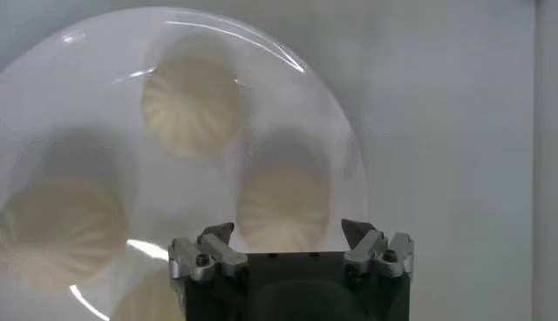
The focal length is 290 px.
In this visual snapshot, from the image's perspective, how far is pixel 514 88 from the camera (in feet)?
1.026

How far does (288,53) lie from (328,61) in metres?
0.053

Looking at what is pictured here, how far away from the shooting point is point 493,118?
30.8 cm

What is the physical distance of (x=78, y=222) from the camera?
205mm

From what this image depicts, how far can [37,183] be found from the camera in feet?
0.729

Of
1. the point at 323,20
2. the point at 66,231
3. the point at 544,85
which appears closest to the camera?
the point at 66,231

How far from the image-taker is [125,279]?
24.0cm

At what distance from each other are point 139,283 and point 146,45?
0.196 m

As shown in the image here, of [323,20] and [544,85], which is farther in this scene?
[544,85]

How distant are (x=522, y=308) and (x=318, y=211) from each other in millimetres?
264

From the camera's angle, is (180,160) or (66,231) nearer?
(66,231)

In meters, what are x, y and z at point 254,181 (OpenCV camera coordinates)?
(-0.024, 0.014, 0.255)

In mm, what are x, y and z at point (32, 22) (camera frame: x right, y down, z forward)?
(-204, -118, 234)

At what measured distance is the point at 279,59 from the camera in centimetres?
24.4

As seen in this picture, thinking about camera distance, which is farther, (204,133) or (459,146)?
(459,146)

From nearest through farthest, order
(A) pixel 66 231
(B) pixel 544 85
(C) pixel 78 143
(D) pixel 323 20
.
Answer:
(A) pixel 66 231 < (C) pixel 78 143 < (D) pixel 323 20 < (B) pixel 544 85

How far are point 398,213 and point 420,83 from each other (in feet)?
0.442

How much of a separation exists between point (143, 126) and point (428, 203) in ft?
0.927

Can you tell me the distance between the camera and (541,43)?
31.9cm

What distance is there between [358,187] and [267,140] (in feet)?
0.302

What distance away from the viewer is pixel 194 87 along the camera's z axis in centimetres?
22.1

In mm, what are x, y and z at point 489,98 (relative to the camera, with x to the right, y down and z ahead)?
(226, -73, 307)

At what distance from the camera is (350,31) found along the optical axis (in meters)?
0.281
